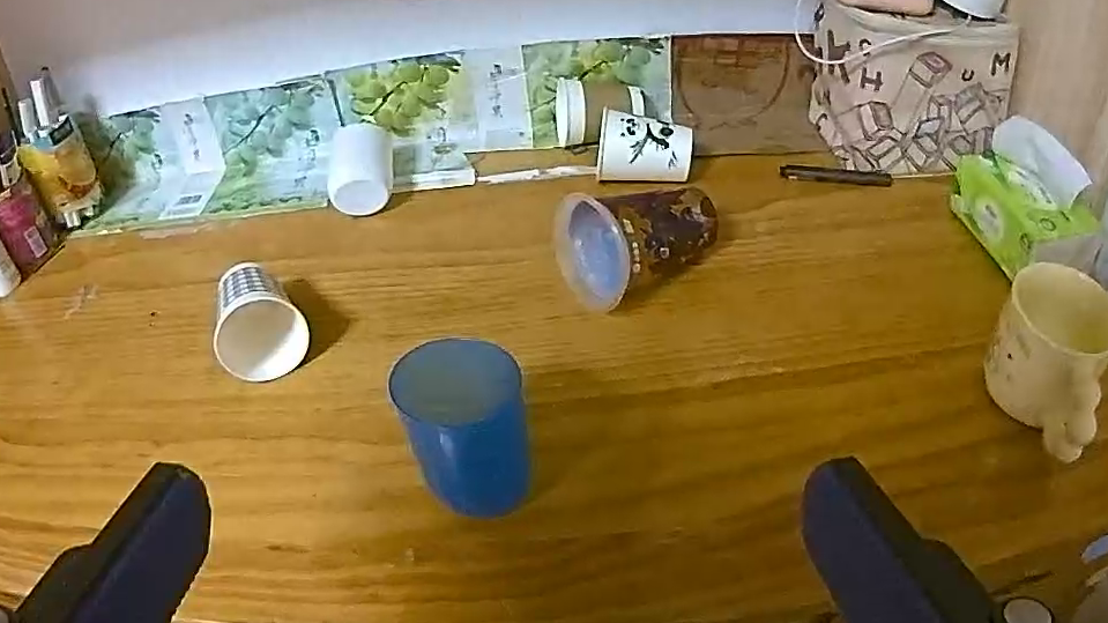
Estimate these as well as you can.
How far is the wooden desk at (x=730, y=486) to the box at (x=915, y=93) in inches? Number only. 16.3
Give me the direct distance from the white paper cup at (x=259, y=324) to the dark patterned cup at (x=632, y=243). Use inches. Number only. 10.9
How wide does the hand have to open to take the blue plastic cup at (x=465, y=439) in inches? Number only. 2.5
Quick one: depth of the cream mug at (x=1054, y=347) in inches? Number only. 13.5
